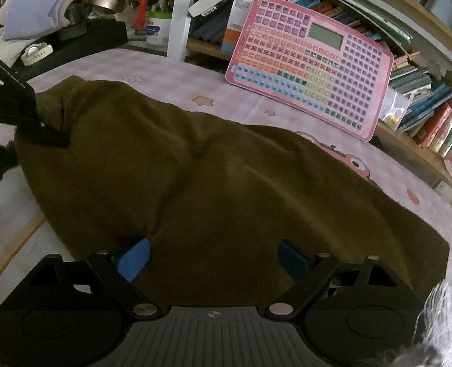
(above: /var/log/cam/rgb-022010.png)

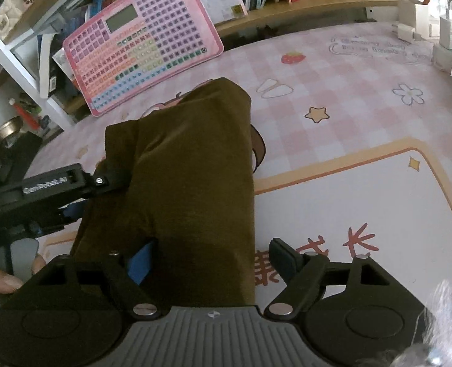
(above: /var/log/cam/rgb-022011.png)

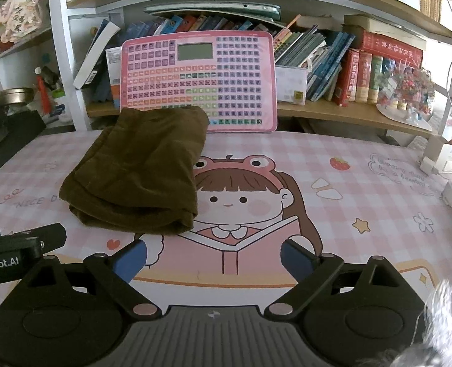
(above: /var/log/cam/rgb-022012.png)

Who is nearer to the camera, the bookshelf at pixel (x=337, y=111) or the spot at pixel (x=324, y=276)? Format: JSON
{"estimate": "spot at pixel (x=324, y=276)"}
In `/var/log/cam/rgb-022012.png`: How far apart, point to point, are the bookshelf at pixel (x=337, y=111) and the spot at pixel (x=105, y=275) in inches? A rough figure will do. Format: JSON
{"estimate_in": 20}
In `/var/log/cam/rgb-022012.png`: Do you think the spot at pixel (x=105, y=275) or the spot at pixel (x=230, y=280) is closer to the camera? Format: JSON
{"estimate": "spot at pixel (x=105, y=275)"}
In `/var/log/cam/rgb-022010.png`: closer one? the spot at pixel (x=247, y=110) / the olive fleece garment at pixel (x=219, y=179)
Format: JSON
{"estimate": "olive fleece garment at pixel (x=219, y=179)"}
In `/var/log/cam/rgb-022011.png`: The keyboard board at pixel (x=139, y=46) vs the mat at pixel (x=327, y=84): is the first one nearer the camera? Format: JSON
{"estimate": false}
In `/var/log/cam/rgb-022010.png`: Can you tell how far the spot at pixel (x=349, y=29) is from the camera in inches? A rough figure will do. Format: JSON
{"estimate_in": 13}
